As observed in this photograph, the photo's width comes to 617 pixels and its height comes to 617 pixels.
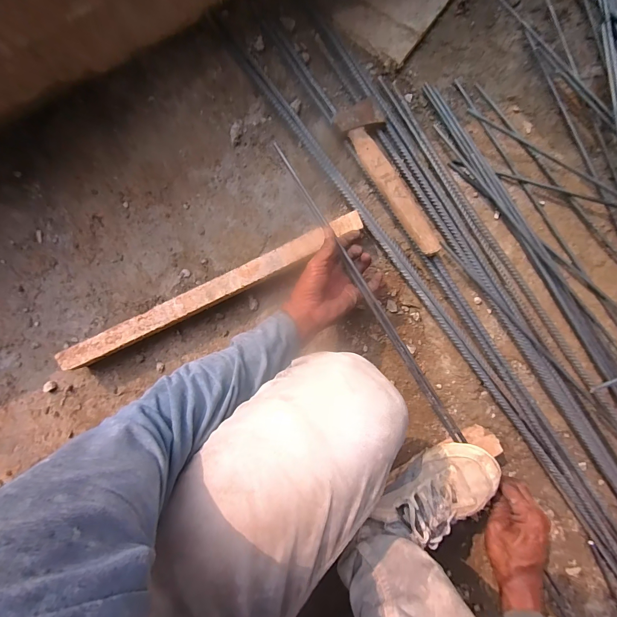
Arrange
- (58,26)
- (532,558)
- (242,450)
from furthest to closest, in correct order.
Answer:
1. (58,26)
2. (532,558)
3. (242,450)

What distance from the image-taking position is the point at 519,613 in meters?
0.389

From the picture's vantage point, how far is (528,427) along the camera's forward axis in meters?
0.544

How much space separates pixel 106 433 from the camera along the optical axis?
26.7 cm

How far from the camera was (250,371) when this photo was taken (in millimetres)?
398

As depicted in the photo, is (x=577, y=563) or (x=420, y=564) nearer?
(x=420, y=564)

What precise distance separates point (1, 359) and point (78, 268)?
0.226 meters

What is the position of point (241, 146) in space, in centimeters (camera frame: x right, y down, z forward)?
(-11.8, -28.7, 59.1)

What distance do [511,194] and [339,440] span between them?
528 mm

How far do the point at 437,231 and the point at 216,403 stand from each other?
1.447 ft

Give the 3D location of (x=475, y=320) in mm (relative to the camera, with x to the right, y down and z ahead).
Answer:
(266, 19, 534)

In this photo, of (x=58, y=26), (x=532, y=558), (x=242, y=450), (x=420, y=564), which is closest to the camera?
(x=242, y=450)

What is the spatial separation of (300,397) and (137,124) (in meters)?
0.560

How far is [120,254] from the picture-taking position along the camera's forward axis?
2.006 feet

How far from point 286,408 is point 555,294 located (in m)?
0.504

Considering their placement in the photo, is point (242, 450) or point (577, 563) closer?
point (242, 450)

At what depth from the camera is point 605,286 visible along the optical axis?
556 mm

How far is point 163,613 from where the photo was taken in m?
0.275

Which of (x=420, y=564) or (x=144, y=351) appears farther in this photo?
(x=144, y=351)

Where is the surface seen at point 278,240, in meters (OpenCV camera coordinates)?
(-0.054, -0.124, 0.613)

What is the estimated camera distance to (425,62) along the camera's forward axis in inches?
22.81

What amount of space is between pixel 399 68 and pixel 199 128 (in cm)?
35.6

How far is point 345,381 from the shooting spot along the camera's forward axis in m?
0.305
